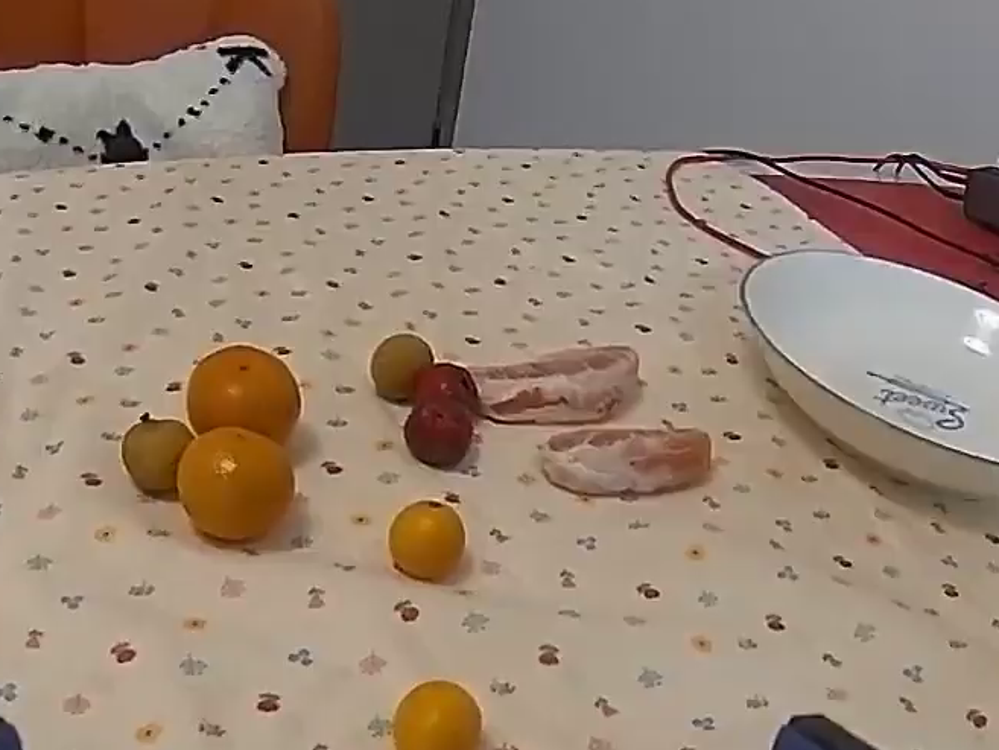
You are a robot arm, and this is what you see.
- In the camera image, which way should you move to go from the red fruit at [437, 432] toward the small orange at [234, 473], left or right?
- left
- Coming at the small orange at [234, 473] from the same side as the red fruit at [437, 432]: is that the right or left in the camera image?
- right
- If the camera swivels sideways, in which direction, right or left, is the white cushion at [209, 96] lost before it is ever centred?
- right
